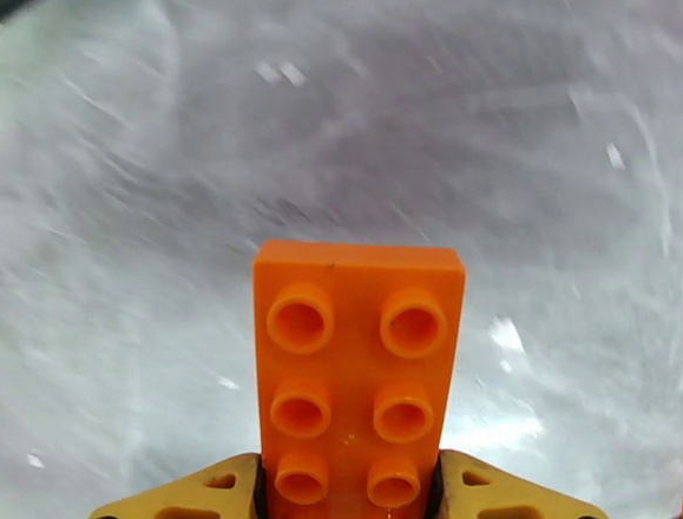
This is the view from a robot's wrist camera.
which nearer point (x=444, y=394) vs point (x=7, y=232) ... Point (x=444, y=394)
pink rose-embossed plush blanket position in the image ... Not in view
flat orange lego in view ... Yes
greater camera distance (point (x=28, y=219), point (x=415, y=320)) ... Point (x=28, y=219)
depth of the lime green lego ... Not in frame
